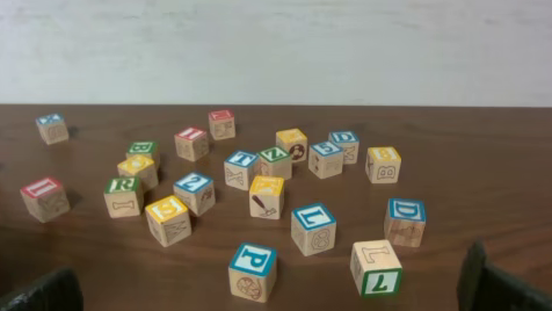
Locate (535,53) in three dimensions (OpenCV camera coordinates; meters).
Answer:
(0.395, -0.155, 0.582)

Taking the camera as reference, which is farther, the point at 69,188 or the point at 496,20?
the point at 496,20

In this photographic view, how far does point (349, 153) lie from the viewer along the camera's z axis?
0.455 meters

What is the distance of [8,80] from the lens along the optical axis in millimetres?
619

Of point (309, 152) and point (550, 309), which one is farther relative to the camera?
point (309, 152)

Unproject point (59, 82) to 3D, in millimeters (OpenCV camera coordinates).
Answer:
(-361, -121, 620)

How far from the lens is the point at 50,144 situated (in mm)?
515

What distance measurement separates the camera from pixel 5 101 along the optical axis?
0.638 meters

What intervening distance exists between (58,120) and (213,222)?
29.6 centimetres

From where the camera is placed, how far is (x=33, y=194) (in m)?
0.362

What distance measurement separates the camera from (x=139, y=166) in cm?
40.5

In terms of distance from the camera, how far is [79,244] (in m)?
0.347

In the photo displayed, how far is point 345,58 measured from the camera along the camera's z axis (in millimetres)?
592

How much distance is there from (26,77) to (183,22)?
0.949ft

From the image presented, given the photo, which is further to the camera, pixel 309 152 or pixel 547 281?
pixel 309 152

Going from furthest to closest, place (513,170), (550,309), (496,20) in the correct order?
1. (496,20)
2. (513,170)
3. (550,309)

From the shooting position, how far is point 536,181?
436 millimetres

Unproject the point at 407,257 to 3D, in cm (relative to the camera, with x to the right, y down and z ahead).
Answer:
(11.7, 9.0, 33.4)

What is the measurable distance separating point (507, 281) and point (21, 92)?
2.442 feet

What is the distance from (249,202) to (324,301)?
140mm

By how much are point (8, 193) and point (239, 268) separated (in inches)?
12.27

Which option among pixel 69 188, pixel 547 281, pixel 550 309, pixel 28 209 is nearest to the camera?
pixel 550 309

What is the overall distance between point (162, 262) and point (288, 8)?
40.3cm
